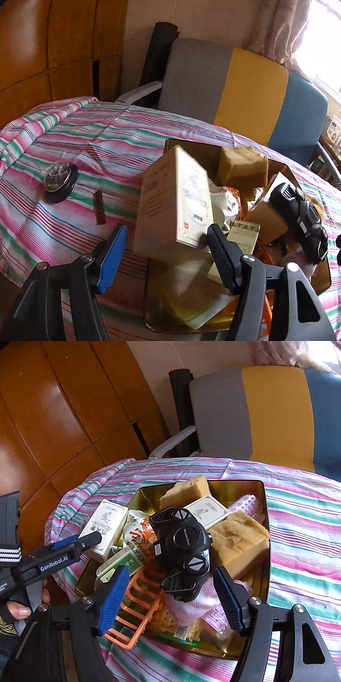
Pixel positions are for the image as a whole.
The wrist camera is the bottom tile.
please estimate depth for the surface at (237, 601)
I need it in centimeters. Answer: Estimated at 7.1 cm.
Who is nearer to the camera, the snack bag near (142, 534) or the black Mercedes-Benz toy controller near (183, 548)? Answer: The black Mercedes-Benz toy controller is nearer the lens.
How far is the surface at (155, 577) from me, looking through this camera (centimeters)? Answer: Estimated at 20.8 cm.
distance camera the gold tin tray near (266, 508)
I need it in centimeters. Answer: Approximately 20.3 cm.
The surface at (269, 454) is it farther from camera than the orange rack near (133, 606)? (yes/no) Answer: Yes.
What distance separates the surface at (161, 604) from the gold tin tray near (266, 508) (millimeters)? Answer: Around 193 mm.
